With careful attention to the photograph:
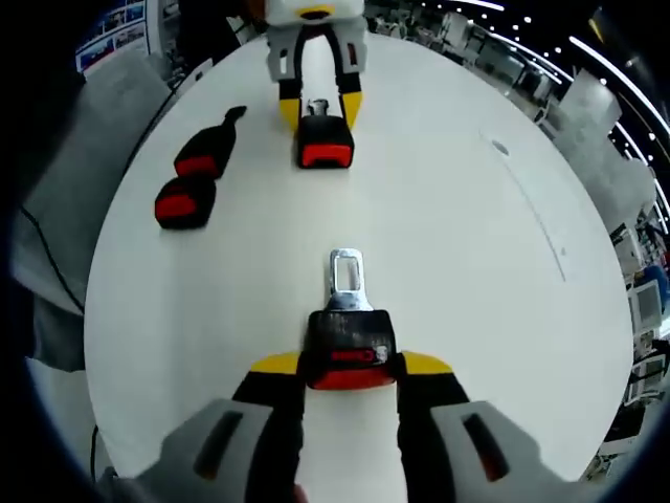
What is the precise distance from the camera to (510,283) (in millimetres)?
170

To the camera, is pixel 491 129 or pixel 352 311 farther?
pixel 491 129

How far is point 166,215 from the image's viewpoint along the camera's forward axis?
0.133 m

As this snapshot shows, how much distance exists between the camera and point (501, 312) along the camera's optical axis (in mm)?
157

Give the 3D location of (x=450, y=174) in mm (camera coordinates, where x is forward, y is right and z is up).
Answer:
(223, 126, 95)

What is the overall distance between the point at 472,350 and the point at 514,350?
0.181 feet

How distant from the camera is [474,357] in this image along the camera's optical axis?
0.452 ft

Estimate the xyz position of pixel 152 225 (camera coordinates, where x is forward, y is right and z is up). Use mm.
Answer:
(152, -181, 29)

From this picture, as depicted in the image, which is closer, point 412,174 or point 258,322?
point 258,322

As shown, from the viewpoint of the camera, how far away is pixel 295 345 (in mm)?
131

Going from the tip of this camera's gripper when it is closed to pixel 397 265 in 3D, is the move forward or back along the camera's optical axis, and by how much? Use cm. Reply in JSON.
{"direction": "forward", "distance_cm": 3.9}

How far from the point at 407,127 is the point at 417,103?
0.115 m

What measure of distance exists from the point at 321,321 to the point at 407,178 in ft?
0.539

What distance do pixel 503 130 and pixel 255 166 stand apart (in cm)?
52.5

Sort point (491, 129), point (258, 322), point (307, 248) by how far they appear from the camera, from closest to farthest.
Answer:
point (258, 322) → point (307, 248) → point (491, 129)

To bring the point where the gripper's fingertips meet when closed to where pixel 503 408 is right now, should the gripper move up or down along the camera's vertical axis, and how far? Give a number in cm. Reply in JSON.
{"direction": "down", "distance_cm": 6.9}

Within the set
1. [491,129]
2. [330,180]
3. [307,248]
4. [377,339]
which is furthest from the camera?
[491,129]

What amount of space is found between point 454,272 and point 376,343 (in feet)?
0.330

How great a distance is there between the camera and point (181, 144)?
0.669 ft

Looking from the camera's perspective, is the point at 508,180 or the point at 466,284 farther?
the point at 508,180

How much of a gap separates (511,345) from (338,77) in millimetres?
297

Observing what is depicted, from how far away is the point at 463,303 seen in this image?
157 millimetres

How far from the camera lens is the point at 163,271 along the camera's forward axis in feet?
0.449

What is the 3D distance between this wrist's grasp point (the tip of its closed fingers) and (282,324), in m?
0.048

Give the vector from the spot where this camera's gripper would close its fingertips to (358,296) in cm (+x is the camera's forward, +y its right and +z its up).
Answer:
(1.4, 0.6, 3.7)

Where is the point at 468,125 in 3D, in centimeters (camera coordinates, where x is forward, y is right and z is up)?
(30.6, 23.1, 24.1)

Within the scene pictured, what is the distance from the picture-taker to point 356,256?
154mm
